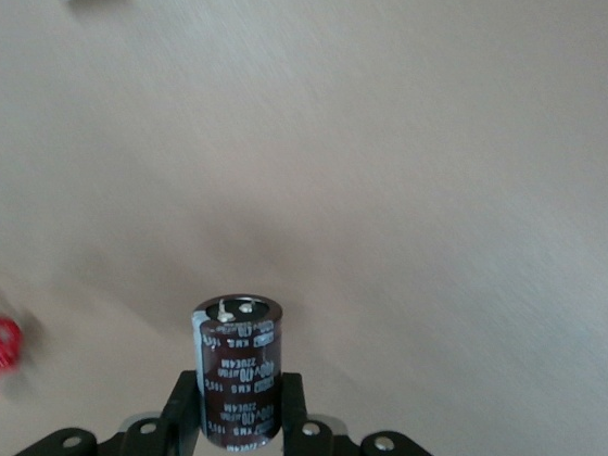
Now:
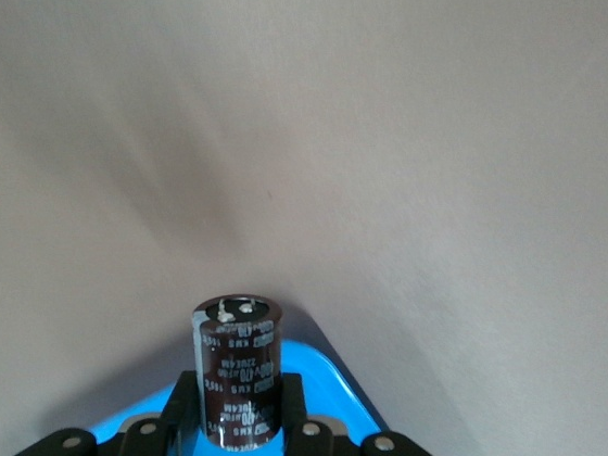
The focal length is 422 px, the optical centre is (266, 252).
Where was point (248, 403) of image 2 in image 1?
moved
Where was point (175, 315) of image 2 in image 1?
out of view
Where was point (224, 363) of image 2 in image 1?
moved
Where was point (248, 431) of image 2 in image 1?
moved
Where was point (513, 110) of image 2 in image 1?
out of view
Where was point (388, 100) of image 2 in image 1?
out of view
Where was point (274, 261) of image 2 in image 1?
out of view
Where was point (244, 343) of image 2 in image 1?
moved
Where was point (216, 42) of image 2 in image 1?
[489, 428]
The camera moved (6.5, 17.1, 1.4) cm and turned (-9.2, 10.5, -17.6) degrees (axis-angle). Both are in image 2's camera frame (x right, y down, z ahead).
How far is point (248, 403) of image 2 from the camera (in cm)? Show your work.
Match in image 1: it moved, so can't triangulate
Depth by eye: about 13.6 cm
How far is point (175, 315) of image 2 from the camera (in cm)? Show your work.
Match in image 1: out of view, so can't triangulate
Depth by eye: about 26.0 cm
